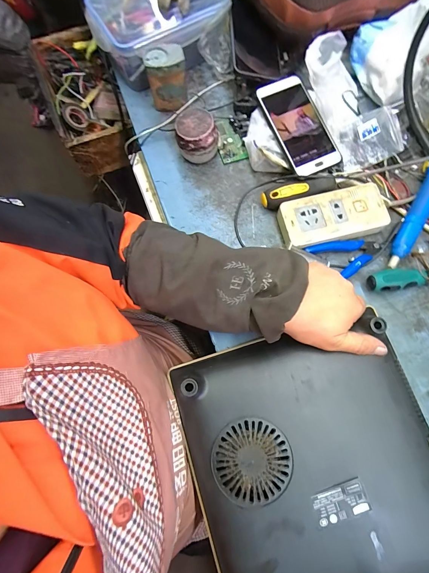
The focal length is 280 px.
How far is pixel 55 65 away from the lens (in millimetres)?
631

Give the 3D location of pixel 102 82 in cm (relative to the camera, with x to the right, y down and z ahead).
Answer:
(-24.0, -43.5, 63.6)

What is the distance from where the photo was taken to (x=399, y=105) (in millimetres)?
453

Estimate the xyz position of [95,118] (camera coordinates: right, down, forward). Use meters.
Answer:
(-0.256, -0.361, 0.637)

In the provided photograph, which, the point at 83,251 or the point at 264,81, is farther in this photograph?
the point at 264,81

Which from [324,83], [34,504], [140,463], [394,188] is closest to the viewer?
[34,504]

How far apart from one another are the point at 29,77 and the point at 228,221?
1562 millimetres

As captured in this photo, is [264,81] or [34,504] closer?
[34,504]

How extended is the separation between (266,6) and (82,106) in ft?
1.364

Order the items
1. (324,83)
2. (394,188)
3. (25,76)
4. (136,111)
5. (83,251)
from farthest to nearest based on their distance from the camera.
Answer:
(25,76) > (136,111) > (394,188) > (324,83) > (83,251)

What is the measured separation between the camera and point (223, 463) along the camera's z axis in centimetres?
30.7

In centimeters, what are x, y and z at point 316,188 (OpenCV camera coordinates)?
(15.2, -14.5, 42.2)

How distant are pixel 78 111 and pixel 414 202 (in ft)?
2.212

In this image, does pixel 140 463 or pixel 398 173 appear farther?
pixel 398 173

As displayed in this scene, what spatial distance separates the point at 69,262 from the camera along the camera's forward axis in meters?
0.281

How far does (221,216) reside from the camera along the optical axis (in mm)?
443

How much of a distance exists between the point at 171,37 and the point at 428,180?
44.7 centimetres

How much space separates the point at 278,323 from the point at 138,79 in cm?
47.4

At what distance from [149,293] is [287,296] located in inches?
6.51

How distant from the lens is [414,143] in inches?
18.08

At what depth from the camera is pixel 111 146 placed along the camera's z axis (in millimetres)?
611

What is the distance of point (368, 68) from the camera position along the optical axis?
0.463 meters

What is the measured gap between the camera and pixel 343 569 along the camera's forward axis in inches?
10.85
